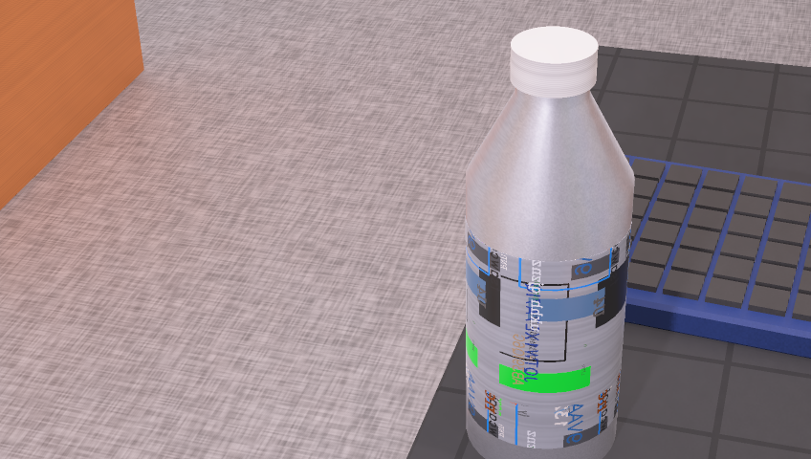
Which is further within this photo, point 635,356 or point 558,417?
point 635,356

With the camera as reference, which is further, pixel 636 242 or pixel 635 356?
pixel 636 242

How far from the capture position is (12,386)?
1.864 meters

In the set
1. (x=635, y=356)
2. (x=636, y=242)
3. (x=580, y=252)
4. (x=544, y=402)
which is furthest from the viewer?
(x=636, y=242)

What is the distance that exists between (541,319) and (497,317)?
0.057ft

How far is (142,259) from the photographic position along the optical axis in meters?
2.118

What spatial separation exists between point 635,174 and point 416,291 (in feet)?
4.389

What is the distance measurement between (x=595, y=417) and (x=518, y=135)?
12.3 cm

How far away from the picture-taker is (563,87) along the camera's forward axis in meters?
0.463

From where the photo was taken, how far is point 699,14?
2.831 meters

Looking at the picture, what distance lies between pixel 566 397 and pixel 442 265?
1566 mm

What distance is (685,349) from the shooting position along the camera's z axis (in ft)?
1.981

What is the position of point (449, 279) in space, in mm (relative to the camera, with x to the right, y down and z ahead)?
(67, 75, 2050)

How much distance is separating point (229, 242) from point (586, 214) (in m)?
1.713

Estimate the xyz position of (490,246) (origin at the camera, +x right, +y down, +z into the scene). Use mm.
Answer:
(30, 6, 491)

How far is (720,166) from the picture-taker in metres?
0.736

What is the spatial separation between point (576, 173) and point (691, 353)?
0.163 meters

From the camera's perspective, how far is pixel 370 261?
2097 millimetres

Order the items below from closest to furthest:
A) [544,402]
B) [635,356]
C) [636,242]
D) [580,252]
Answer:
[580,252], [544,402], [635,356], [636,242]

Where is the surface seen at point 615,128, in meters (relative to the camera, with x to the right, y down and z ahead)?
(0.119, -0.057, 0.775)

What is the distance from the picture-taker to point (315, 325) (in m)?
1.962

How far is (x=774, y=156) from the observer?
74.4 centimetres
